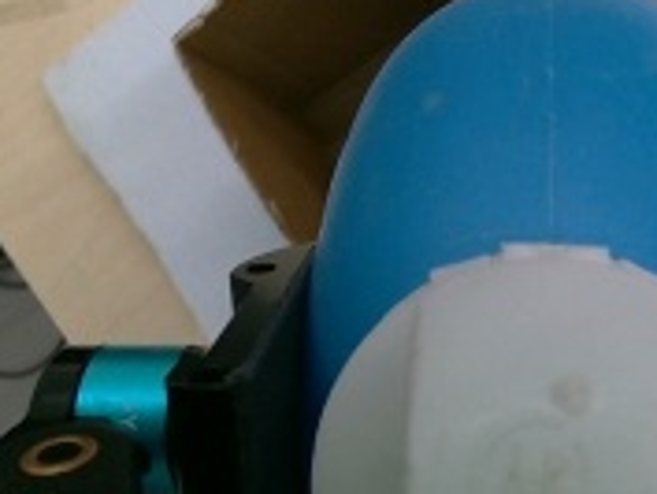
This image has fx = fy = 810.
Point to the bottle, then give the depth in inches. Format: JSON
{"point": [551, 157], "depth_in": 3.2}
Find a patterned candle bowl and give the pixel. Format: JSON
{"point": null}
